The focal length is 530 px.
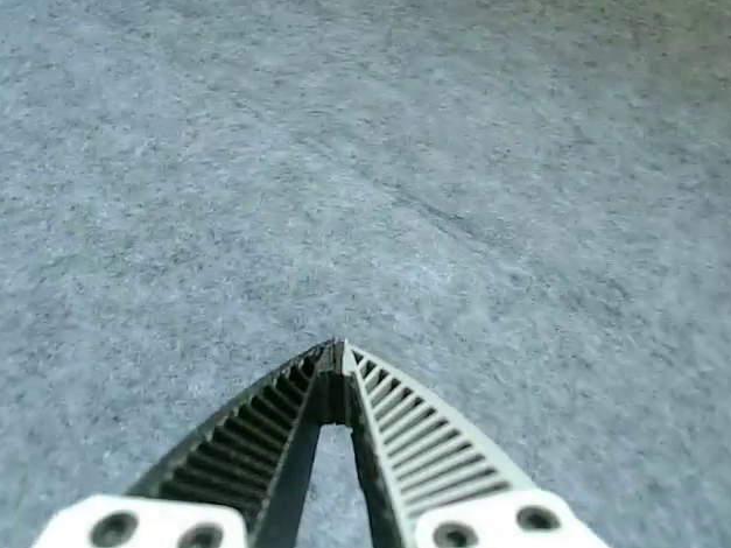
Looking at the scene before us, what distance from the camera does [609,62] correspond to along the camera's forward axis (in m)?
0.244

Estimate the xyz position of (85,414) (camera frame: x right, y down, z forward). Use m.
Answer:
(-0.084, 0.042, 0.158)

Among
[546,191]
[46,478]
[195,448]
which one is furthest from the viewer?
[546,191]

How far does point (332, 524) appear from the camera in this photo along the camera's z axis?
150 mm

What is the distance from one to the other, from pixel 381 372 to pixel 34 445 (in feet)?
0.364

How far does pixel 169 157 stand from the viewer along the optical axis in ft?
0.661

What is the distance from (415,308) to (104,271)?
0.350 feet

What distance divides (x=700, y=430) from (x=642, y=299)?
0.047 meters

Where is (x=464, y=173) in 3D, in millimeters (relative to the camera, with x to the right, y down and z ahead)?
(39, -39, 208)

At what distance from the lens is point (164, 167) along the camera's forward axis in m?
0.199

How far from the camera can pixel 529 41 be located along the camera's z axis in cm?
24.4

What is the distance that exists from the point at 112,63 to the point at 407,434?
206 mm

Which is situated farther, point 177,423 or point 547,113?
point 547,113

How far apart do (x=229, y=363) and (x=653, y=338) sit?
14.5 cm

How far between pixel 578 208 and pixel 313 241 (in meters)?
0.104

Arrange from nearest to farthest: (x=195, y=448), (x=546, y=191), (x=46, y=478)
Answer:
1. (x=195, y=448)
2. (x=46, y=478)
3. (x=546, y=191)

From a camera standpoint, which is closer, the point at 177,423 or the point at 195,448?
the point at 195,448

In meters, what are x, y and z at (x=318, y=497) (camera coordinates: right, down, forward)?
(-0.013, 0.064, 0.152)

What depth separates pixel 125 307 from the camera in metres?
0.174

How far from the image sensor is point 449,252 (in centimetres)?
19.2

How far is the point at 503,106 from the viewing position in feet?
0.738

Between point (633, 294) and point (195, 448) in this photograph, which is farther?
point (633, 294)

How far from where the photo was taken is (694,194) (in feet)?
0.715
